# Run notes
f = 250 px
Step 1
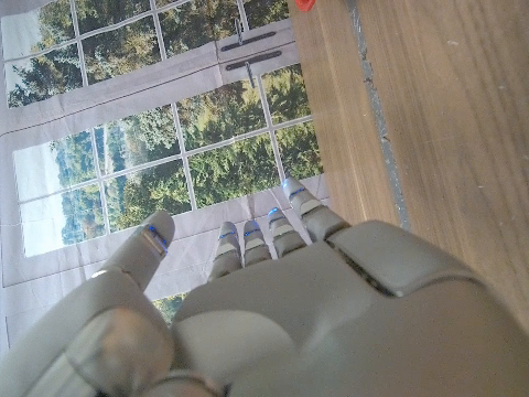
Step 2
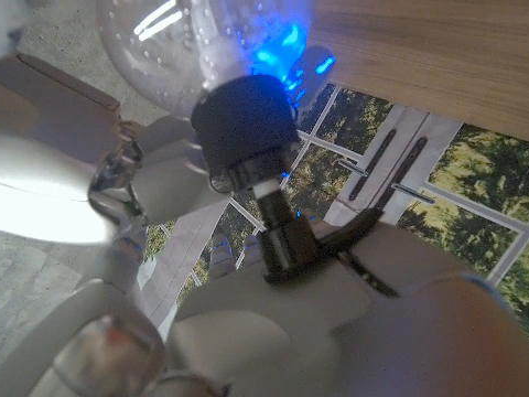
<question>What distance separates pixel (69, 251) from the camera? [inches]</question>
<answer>32.1 inches</answer>
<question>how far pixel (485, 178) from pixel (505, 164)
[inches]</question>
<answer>1.0 inches</answer>
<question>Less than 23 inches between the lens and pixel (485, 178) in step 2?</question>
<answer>yep</answer>
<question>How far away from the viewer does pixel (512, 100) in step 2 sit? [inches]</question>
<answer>11.5 inches</answer>
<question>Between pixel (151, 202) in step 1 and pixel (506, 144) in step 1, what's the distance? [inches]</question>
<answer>21.5 inches</answer>
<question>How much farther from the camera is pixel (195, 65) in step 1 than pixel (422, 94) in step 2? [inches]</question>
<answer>7.5 inches</answer>
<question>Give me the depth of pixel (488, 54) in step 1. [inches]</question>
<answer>5.6 inches</answer>
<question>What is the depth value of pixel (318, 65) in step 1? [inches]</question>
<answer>17.3 inches</answer>
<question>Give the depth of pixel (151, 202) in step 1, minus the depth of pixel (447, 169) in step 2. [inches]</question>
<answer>6.3 inches</answer>
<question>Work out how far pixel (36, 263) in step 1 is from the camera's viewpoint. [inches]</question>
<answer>20.4 inches</answer>
